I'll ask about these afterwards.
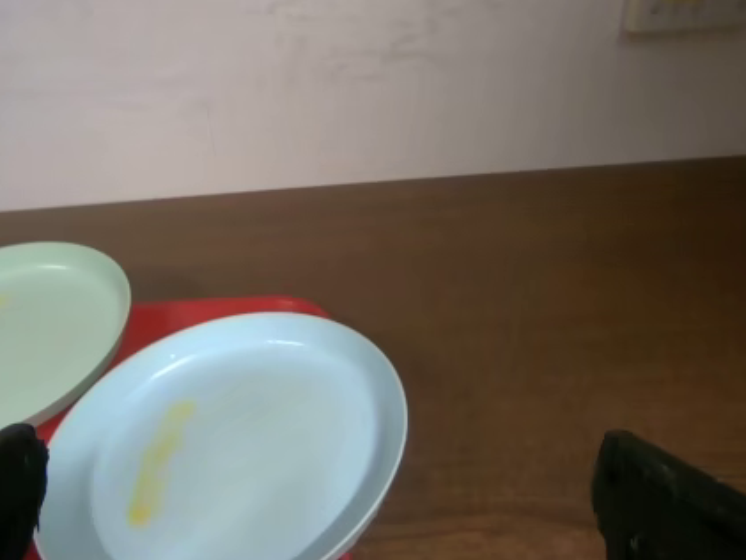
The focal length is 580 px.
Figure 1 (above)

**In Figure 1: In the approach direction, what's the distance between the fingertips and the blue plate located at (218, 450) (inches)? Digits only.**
6.3

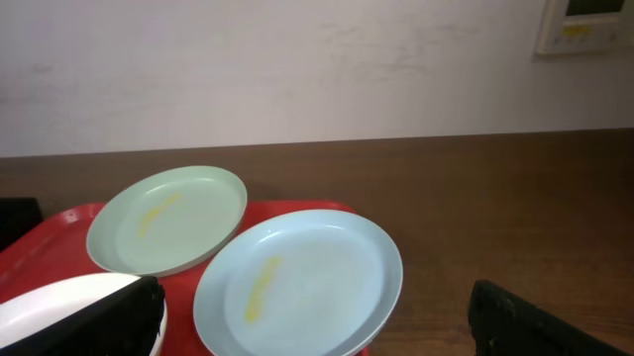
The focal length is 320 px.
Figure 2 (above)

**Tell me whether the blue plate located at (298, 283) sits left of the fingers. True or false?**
true

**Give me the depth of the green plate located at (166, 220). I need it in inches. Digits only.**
16.3

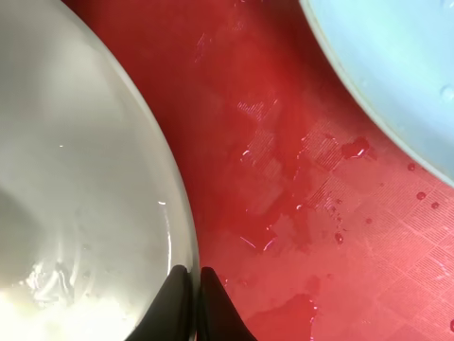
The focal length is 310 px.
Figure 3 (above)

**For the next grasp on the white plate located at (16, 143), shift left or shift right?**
left

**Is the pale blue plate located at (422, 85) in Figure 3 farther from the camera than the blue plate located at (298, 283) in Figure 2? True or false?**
false

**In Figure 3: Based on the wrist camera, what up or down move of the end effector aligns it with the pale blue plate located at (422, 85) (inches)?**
2.3 up

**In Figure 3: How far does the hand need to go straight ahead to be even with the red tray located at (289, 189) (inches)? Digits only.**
0.5

